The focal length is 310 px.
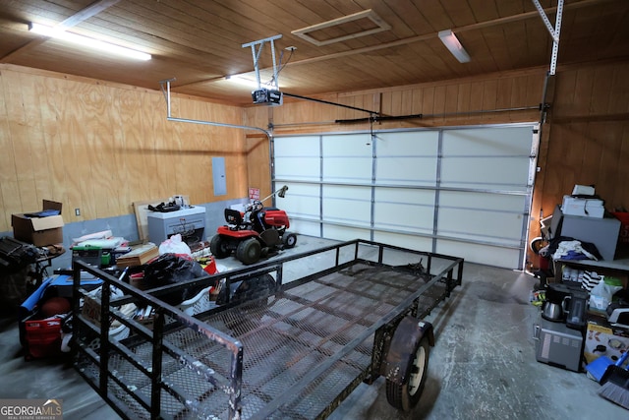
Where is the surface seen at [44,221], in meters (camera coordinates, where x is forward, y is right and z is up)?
(3.73, -3.21, -0.14)

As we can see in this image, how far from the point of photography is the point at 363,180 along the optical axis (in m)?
6.58

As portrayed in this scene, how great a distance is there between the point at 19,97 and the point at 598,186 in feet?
27.6

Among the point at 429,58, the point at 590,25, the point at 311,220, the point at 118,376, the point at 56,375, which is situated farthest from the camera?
the point at 311,220

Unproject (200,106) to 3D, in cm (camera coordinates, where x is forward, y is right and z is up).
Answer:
(704, -257, 232)

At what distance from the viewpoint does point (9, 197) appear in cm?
450

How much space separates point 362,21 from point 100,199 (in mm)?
5168

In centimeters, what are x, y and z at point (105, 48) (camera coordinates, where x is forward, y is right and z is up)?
(371, -247, 191)

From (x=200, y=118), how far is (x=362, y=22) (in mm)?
5084

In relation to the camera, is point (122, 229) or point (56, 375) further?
point (122, 229)

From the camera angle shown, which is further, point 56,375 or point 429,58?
point 429,58

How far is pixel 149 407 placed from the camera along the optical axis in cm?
153

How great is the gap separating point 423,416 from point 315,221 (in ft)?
17.6

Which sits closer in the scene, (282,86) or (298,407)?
(298,407)

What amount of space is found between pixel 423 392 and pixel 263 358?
124 cm

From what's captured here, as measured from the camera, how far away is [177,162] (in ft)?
21.9

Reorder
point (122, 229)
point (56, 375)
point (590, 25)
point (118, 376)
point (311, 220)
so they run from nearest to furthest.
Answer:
point (118, 376)
point (56, 375)
point (590, 25)
point (122, 229)
point (311, 220)

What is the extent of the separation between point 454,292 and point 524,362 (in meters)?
1.51

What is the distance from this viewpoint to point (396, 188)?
6.18 meters

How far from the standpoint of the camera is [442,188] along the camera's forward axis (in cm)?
567

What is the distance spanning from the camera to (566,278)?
146 inches

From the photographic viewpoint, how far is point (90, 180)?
538 cm

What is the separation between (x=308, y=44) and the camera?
358cm
